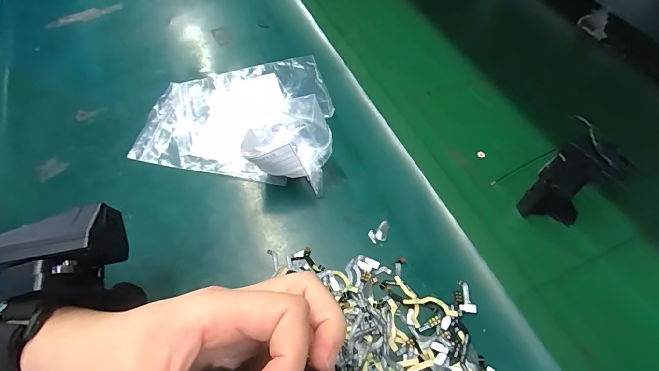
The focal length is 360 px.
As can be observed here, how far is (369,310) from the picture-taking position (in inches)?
9.74

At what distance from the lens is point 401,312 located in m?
0.251

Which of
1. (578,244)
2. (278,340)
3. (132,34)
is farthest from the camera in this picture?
(132,34)

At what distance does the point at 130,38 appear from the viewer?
432mm

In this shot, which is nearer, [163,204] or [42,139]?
[163,204]

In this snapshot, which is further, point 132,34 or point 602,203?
point 132,34

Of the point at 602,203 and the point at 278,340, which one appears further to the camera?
the point at 602,203

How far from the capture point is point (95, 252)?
188 mm

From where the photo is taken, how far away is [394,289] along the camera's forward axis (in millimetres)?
260

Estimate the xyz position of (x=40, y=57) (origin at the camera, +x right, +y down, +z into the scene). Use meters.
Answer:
(-0.346, -0.153, 0.428)

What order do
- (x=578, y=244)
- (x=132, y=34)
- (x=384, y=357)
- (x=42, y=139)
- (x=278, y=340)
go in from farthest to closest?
(x=132, y=34) → (x=42, y=139) → (x=578, y=244) → (x=384, y=357) → (x=278, y=340)

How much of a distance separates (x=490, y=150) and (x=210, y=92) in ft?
0.930

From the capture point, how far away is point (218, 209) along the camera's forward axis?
30.3 centimetres

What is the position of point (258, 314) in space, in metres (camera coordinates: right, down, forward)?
(-0.030, 0.054, 0.150)

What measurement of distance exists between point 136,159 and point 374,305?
25.0 centimetres

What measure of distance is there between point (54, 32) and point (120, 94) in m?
0.157

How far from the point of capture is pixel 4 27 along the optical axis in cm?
45.8

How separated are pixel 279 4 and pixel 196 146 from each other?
22.8 cm

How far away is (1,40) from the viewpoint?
1.443ft

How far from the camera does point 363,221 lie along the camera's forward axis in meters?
0.292

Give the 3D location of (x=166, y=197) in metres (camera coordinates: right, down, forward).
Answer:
(-0.143, 0.010, 0.313)

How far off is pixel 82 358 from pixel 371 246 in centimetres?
19.0

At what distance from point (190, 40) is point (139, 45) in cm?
6.1
